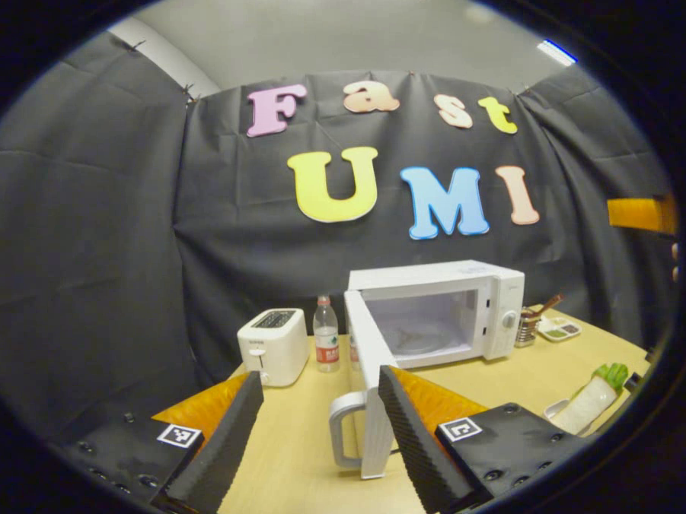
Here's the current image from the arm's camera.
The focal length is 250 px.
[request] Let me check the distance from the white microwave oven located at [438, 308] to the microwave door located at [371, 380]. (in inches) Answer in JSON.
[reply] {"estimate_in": 24.6}
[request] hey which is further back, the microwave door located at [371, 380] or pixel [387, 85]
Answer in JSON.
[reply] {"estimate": "pixel [387, 85]"}
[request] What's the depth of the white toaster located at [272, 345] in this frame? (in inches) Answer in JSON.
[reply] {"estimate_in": 20.0}
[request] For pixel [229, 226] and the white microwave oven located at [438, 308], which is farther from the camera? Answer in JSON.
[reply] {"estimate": "pixel [229, 226]"}
